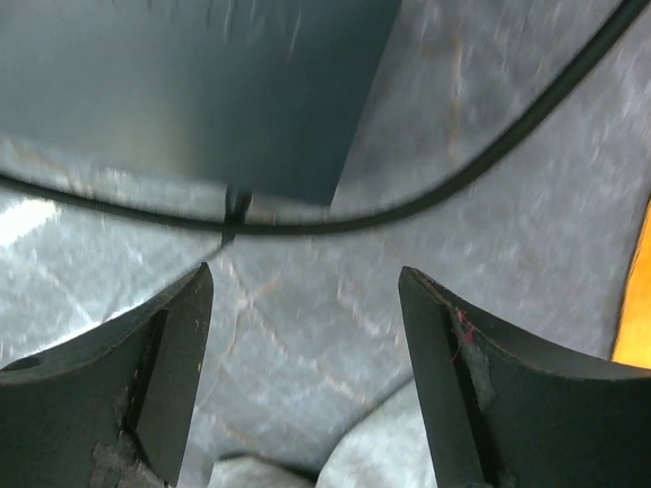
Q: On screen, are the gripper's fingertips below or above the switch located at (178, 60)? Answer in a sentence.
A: The gripper's fingertips appear below the switch located at (178, 60) in the picture.
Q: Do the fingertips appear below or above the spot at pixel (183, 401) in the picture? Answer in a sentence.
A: In the picture, the fingertips are above the spot at pixel (183, 401).
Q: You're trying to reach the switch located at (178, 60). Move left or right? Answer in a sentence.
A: Pretty sure it's left.
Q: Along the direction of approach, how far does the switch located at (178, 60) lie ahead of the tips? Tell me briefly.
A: Approx. 37 mm.
